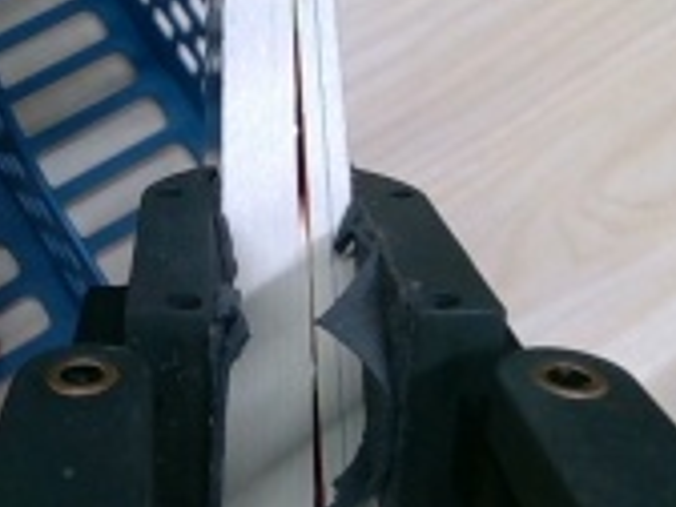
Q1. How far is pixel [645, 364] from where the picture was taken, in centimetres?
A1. 37.6

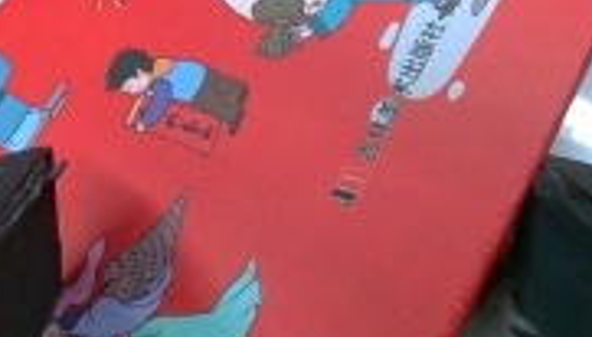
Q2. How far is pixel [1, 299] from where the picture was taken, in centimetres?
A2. 7.0

